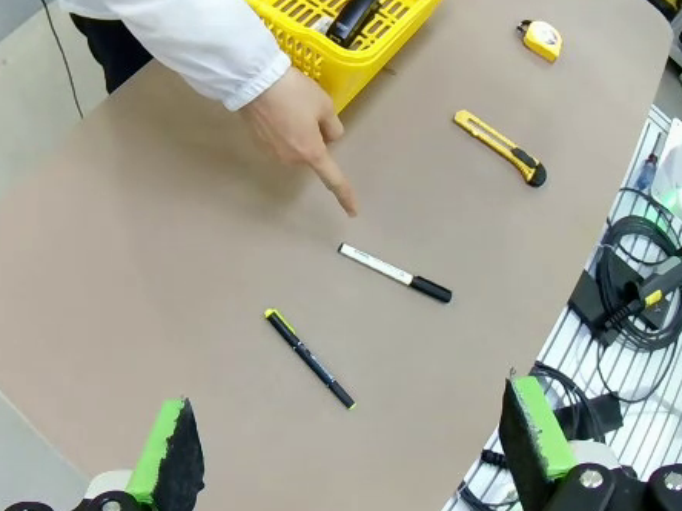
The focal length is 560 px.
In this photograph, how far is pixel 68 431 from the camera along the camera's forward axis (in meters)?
0.49

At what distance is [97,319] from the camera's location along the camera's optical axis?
536 mm

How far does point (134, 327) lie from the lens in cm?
54.2

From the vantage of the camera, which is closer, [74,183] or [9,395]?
[9,395]

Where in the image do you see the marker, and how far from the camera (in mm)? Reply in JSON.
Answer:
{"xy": [395, 273], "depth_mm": 611}

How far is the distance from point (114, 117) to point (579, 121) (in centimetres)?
63.8

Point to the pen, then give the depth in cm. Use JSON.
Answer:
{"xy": [309, 358], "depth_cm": 56.0}

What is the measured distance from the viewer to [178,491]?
0.12 m

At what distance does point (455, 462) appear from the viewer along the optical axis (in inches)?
22.11

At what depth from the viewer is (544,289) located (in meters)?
0.65

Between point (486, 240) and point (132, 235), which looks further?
point (486, 240)

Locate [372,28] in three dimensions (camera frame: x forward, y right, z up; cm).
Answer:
(71.8, 4.6, 31.0)

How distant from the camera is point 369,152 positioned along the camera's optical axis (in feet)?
2.16

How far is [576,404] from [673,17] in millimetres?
2216

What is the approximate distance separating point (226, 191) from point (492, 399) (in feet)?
1.24

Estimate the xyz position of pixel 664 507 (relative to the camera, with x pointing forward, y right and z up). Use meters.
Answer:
(0.081, 0.058, -0.045)

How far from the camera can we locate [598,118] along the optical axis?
762 mm

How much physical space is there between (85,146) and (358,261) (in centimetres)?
34.3

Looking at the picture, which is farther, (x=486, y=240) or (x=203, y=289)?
(x=486, y=240)
